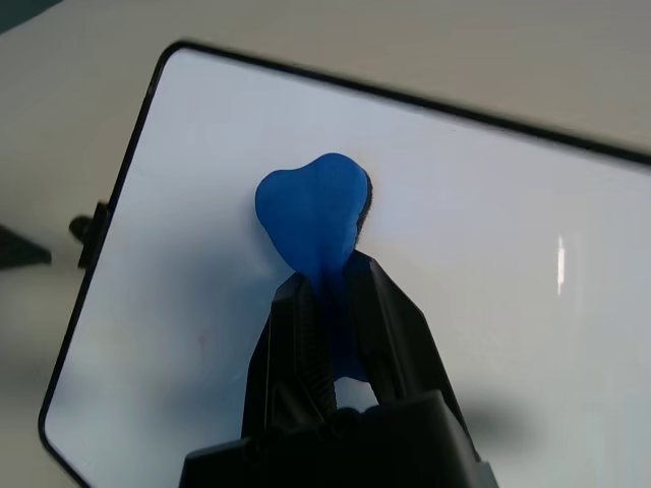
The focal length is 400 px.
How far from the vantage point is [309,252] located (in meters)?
0.129

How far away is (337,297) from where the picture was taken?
12.0 centimetres

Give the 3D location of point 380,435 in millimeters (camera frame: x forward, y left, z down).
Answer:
(62, -9, 30)

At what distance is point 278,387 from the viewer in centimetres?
8.4

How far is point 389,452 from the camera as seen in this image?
6.0 centimetres

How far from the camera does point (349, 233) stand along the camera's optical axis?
0.127 m

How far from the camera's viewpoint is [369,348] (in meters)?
0.084

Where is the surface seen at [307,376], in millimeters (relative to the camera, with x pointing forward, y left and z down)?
(87, 3, 29)

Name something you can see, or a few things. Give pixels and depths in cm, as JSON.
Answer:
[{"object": "small bright blue rounded eraser", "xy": [310, 207], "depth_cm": 13.2}]

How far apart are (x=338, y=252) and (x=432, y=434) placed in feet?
0.233

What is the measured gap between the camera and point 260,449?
0.222 feet

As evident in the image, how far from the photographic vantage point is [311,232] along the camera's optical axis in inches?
5.12

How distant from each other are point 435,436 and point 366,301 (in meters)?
0.040

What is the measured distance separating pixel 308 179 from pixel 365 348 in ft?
0.222
